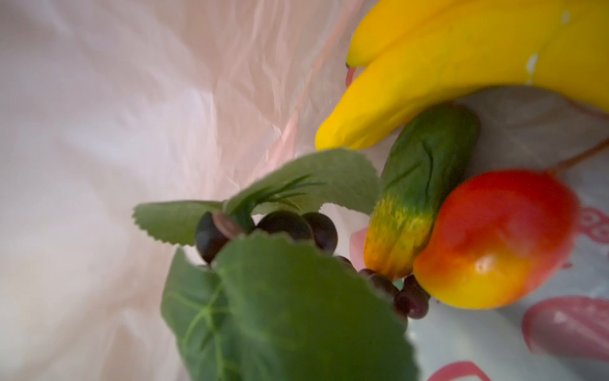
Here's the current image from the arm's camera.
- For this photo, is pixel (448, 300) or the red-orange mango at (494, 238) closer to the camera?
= red-orange mango at (494, 238)
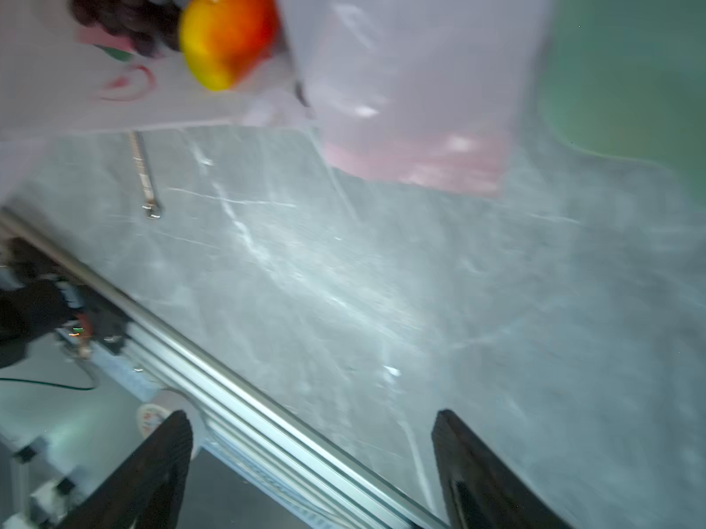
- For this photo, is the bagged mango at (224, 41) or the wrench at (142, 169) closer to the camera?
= bagged mango
